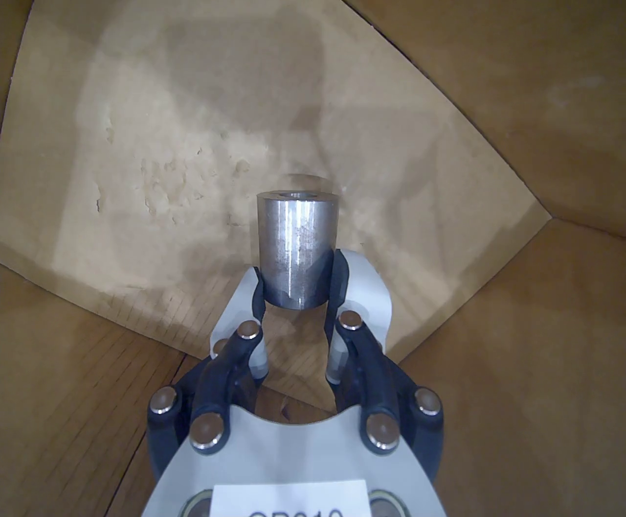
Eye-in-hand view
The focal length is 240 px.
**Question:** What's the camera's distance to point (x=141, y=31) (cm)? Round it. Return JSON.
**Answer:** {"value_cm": 9}

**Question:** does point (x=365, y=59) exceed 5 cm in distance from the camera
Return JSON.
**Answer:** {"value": true}

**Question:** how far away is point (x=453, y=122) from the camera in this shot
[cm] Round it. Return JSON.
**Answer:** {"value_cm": 11}

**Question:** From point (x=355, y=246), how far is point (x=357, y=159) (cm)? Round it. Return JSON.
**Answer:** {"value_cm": 5}

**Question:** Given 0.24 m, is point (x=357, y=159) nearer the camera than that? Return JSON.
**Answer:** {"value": true}

